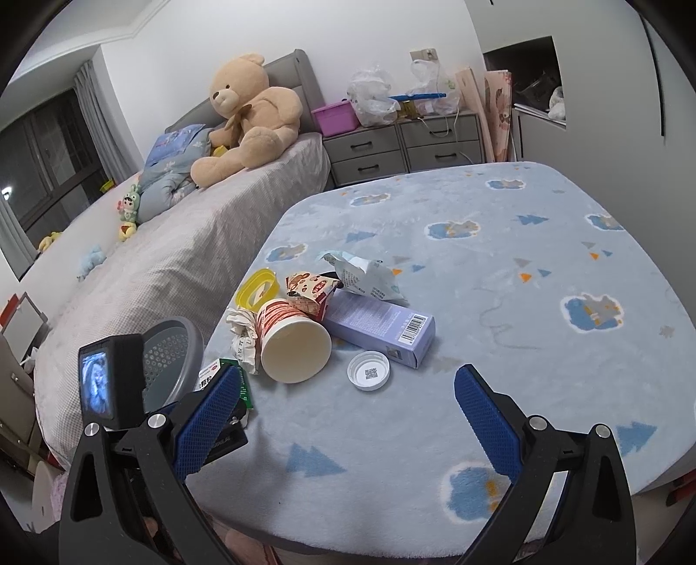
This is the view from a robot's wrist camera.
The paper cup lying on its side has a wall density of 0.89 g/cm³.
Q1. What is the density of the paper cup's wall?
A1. It is 0.89 g/cm³.

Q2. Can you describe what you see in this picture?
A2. A bedroom with a large teddy bear on a bed and, in front of my gripper, a table with a light blue patterned cover holding a paper cup, a purple box, a white lid and some crumpled wrappers.

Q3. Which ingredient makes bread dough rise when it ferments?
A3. Yeast

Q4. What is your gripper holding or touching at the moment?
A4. My gripper is open and isn't holding anything.

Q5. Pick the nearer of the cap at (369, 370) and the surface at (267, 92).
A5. cap at (369, 370)

